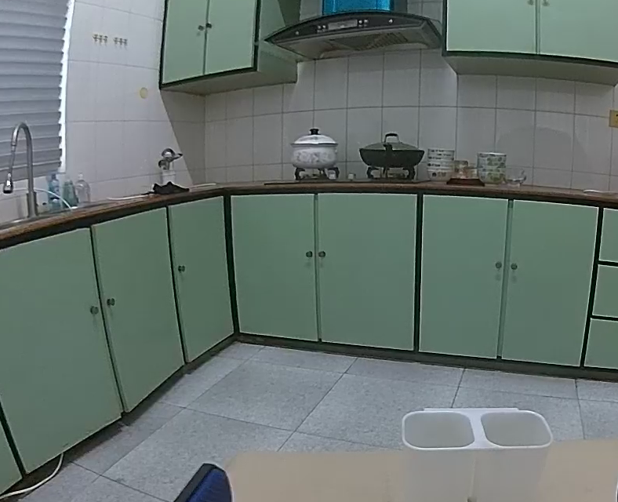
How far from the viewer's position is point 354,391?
1.84 m

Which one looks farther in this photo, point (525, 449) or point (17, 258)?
point (17, 258)

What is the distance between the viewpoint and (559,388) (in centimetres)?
170.1

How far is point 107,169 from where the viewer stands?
2.25 metres

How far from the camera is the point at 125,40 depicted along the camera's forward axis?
2236mm

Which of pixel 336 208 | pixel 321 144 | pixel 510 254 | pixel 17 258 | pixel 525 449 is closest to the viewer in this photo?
pixel 525 449

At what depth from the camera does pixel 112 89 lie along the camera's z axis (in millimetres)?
2222

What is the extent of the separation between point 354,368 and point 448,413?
1.61m

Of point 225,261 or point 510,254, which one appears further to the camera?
point 225,261

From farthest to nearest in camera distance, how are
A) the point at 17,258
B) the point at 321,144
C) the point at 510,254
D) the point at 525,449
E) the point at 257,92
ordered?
the point at 257,92
the point at 321,144
the point at 510,254
the point at 17,258
the point at 525,449

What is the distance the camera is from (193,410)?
1.76 m

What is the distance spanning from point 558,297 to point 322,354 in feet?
3.59

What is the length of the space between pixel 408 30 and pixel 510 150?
79.1 centimetres

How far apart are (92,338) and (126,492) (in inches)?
20.89

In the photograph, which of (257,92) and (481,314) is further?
(257,92)

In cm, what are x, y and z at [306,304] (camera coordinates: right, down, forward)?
(-1.4, 24.8, 224.2)

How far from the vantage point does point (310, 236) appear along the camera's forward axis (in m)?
2.17

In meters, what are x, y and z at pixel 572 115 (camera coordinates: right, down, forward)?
(1.242, -0.715, 2.050)

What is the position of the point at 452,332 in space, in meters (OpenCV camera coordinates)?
(0.608, 0.344, 1.966)

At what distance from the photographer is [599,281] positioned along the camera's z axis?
1.65 m

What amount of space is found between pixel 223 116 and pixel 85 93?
0.98 meters

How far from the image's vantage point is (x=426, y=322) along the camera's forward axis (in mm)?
2007

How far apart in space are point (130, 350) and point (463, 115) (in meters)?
1.87
